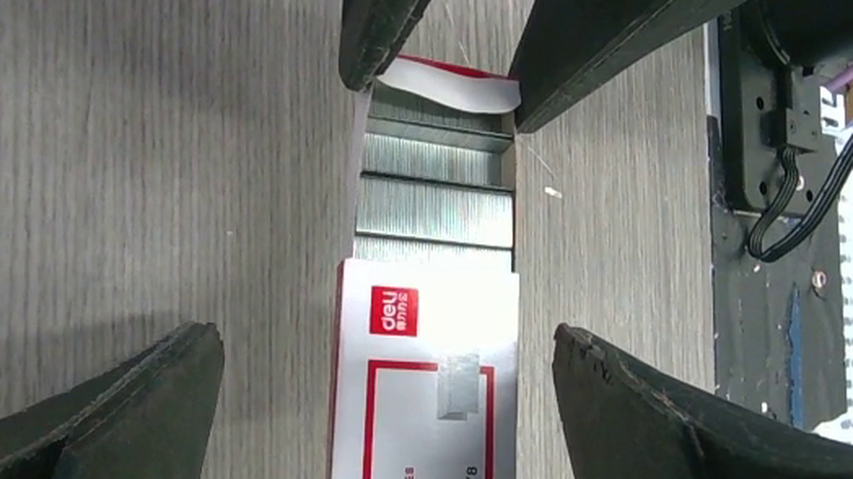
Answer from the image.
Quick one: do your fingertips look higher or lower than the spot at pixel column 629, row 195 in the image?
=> lower
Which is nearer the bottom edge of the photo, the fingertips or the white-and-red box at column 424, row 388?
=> the white-and-red box at column 424, row 388
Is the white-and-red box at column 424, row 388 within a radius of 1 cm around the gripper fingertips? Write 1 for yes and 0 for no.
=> 0
